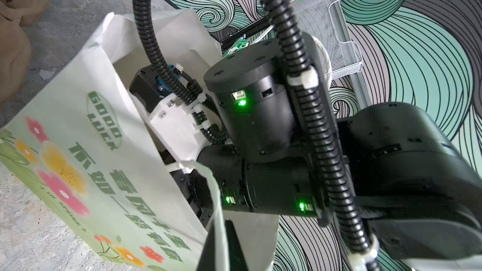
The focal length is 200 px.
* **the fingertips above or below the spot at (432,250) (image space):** above
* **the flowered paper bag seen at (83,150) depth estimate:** 5.6 inches
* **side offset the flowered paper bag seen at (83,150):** left 3.7 inches
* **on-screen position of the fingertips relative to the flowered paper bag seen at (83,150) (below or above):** below
